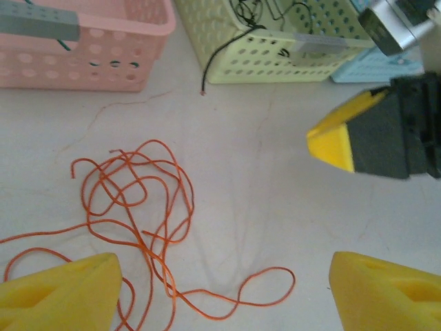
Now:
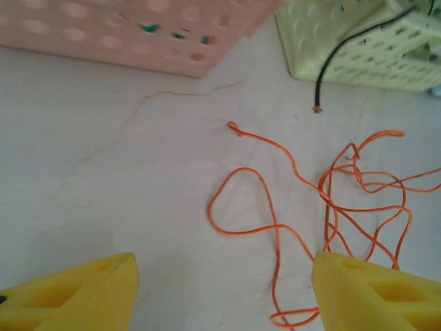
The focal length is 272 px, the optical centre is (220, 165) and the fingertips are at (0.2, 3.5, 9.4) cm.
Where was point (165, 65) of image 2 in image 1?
[112, 86]
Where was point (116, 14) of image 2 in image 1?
[74, 59]
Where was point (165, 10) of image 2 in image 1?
[100, 52]
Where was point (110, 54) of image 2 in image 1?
[75, 84]
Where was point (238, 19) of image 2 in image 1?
[145, 49]
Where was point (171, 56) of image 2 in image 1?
[114, 79]
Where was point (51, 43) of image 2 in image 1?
[37, 82]
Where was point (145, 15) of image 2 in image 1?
[89, 56]
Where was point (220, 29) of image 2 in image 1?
[137, 57]
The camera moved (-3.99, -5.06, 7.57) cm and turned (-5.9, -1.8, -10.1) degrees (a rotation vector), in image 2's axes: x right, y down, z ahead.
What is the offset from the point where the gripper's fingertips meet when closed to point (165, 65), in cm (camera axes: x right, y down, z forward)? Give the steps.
Same point in image 1: (112, 86)
Lens distortion: small
Corrected for the turn = (112, 86) rotated by (5.9, 1.8, 10.1) degrees = (136, 38)
Shift in x = 136 - 165 = -29 px
Pixels from centre = 136 - 220 = -84 px
Depth = (focal length * move right - pixels from centre * move ahead) / shift = (272 * (-3.99) - (-84) * 7.57) / (-29) = (-1085.28 - (-635.88)) / (-29) = -449.4 / (-29) = 15.5 cm
Right of the camera = (x - centre x) * depth / focal length = (165 - 220) * 15.5 / 272 = -3.1 cm
Down from the camera = (y - centre y) * depth / focal length = (65 - 165) * 15.5 / 272 = -5.7 cm
From the fingertips = (right, down, depth) - fingertips = (-3.1, -5.7, 15.5) - (0.2, 3.5, 9.4) = (-3.3, -9.2, 6.1) cm
Is that point where the fingertips would close? no
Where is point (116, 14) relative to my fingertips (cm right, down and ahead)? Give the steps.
Same point in image 1: (74, 59)
Lens distortion: small, but the parallax is too slight for a reliable depth
Depth: about 10.7 cm
Right of the camera = (x - centre x) * depth / focal length = (116 - 220) * 10.7 / 272 = -4.1 cm
Down from the camera = (y - centre y) * depth / focal length = (14 - 165) * 10.7 / 272 = -5.9 cm
From the fingertips = (right, down, depth) - fingertips = (-4.1, -5.9, 10.7) - (0.2, 3.5, 9.4) = (-4.3, -9.4, 1.3) cm
Is that point where the fingertips would close? no
